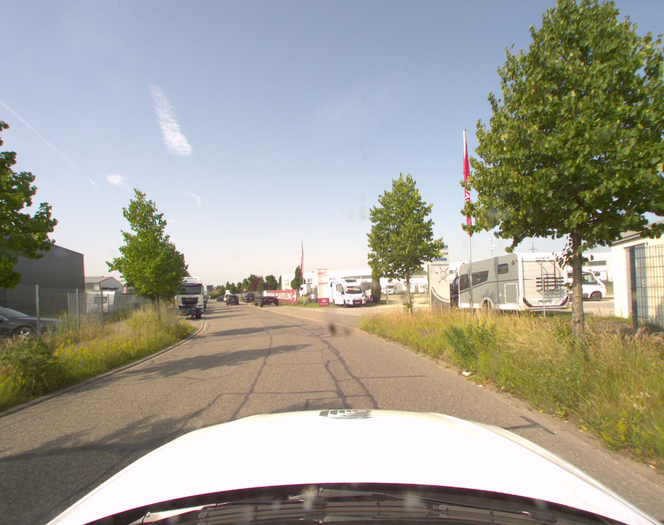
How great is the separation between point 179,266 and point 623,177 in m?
13.7

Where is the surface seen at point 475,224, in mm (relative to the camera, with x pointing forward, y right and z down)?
(4856, 2204, -561)

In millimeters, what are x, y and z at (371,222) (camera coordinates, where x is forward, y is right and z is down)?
(11812, 1488, -1425)

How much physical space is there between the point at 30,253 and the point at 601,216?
9.66 meters

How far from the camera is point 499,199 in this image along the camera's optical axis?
480 centimetres

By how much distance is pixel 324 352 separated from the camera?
322 inches

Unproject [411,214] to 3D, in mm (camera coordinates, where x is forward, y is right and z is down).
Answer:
(11016, 2772, -1604)

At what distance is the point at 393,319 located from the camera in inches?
447

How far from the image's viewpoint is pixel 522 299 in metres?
12.7

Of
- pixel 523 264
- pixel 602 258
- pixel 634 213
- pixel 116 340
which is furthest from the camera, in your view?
pixel 523 264

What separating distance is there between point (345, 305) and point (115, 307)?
19933mm

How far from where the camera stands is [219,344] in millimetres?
10641

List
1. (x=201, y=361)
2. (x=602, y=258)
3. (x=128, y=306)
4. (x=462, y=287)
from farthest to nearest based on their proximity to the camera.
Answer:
(x=128, y=306) → (x=462, y=287) → (x=602, y=258) → (x=201, y=361)

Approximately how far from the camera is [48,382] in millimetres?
5759

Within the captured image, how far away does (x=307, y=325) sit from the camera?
16.0m

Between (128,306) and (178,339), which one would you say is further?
(128,306)

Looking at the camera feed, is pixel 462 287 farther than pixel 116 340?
Yes

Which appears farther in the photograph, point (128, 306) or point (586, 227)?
point (128, 306)

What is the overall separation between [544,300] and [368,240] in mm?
7719

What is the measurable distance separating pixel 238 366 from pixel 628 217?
7.26 m

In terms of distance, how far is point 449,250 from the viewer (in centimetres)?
1755

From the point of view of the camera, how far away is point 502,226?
4740mm

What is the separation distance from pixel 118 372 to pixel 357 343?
20.2ft
